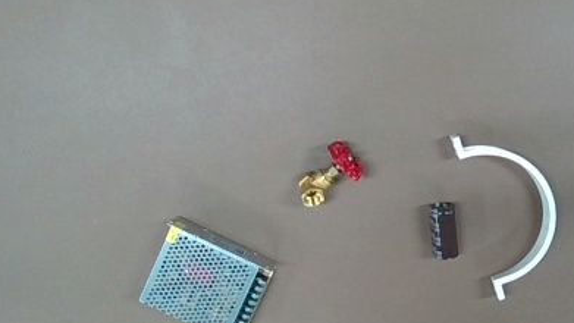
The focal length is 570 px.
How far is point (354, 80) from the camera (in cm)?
65.3
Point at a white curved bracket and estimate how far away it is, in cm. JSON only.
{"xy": [480, 150], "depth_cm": 63.9}
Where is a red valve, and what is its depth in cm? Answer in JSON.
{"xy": [347, 163], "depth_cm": 62.2}
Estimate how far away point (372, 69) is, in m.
0.65
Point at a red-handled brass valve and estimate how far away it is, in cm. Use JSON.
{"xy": [313, 185], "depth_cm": 64.1}
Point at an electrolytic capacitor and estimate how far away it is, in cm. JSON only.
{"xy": [444, 238], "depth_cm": 64.4}
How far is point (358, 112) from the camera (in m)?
0.66
